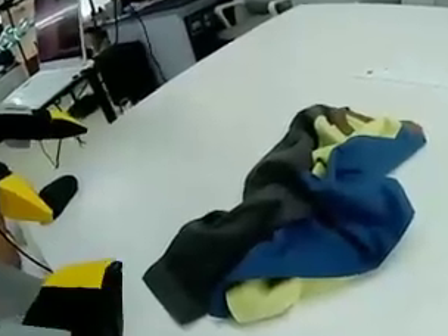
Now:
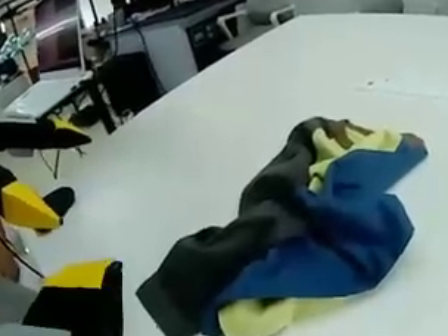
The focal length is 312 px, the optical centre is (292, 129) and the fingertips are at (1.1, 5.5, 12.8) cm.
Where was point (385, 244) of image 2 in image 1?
[387, 225]
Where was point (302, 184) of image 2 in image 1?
[306, 169]
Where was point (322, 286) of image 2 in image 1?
[326, 266]
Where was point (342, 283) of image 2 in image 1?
[346, 263]
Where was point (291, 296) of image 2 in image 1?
[296, 276]
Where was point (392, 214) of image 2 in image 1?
[394, 197]
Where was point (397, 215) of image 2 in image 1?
[398, 199]
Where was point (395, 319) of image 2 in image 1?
[396, 300]
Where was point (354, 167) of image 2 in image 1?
[356, 152]
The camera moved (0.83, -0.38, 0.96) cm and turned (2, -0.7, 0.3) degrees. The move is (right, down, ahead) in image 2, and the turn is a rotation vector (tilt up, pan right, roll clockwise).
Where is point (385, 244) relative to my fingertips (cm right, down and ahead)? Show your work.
In image 1: (387, 225)
Lens distortion: too large to triangulate
Estimated depth ≈ 25.6 cm
Right of the camera ≈ 8.2 cm
Down from the camera ≈ 10.3 cm
From the fingertips = (right, down, depth) - fingertips = (8.2, 10.3, 25.6) - (1.1, 5.5, 12.8) = (7.1, 4.8, 12.8) cm
Is that point where the fingertips would close? no
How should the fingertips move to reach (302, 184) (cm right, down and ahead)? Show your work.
In image 1: (306, 169)
Lens distortion: small
Corrected for the turn = (306, 169) rotated by (-2, 0.7, -0.3) degrees = (310, 180)
Parallax in x = 310 - 302 = 8 px, too small to triangulate
Estimated depth ≈ 32.2 cm
Right of the camera = (x - centre x) · depth / focal length = (302 - 292) · 32.2 / 312 = 1.0 cm
Down from the camera = (y - centre y) · depth / focal length = (184 - 129) · 32.2 / 312 = 5.7 cm
From the fingertips = (right, down, depth) - fingertips = (1.0, 5.7, 32.2) - (1.1, 5.5, 12.8) = (-0.1, 0.2, 19.4) cm
Is that point where the fingertips would close? no
